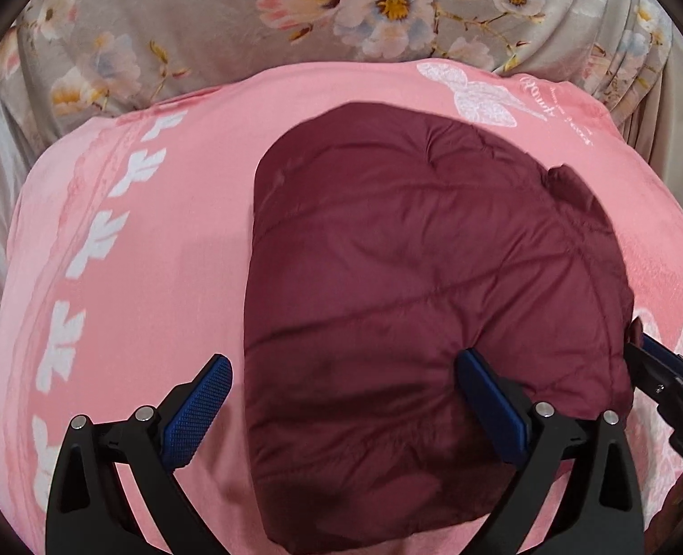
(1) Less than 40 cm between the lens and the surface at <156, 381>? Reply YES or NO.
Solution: YES
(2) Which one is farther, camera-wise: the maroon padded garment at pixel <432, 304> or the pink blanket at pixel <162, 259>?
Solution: The pink blanket
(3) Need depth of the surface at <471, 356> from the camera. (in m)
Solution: 0.096 m
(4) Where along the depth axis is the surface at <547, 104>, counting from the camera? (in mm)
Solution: 407 mm
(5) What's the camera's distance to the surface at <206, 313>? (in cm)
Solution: 18.5 cm
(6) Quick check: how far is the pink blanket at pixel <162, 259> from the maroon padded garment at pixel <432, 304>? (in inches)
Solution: 9.4 in
